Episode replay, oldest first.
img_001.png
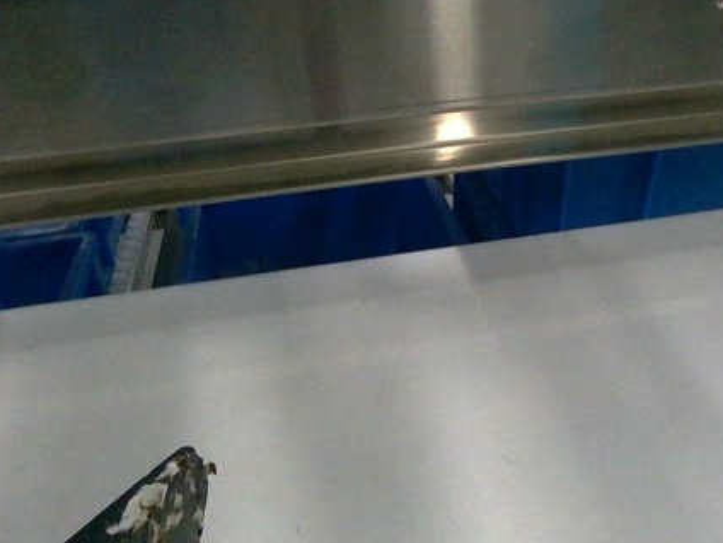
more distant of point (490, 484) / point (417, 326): point (417, 326)
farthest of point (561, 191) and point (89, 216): point (561, 191)
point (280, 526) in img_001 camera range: 296 mm
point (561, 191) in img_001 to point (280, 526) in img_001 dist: 530 mm
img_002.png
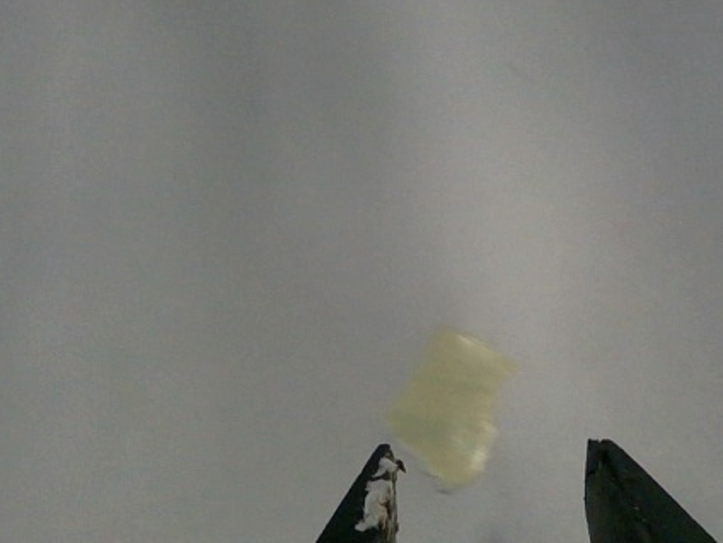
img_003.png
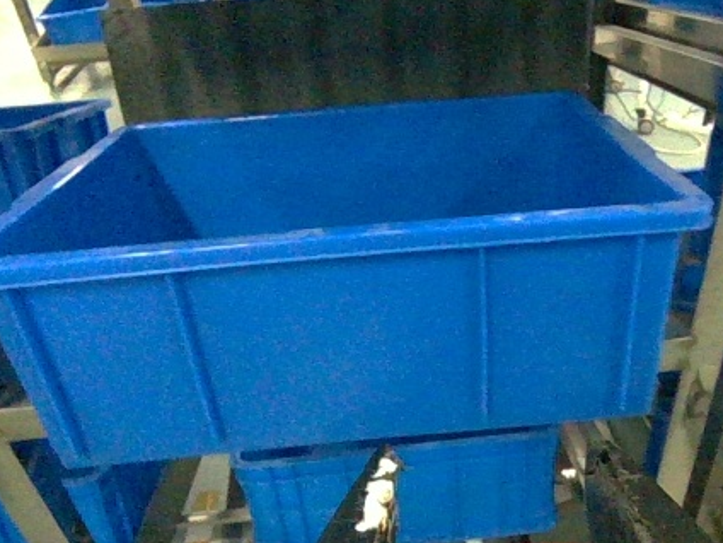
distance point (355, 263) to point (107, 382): 177 mm
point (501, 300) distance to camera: 413 mm
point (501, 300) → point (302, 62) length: 392 mm
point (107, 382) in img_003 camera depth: 448 mm
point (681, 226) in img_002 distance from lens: 162 mm
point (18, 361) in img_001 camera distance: 384 mm
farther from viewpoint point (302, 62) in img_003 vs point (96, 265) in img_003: point (302, 62) in img_003
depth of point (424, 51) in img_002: 196 mm
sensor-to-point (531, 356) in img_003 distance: 434 mm
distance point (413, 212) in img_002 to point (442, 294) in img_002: 24 mm
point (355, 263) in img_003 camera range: 403 mm
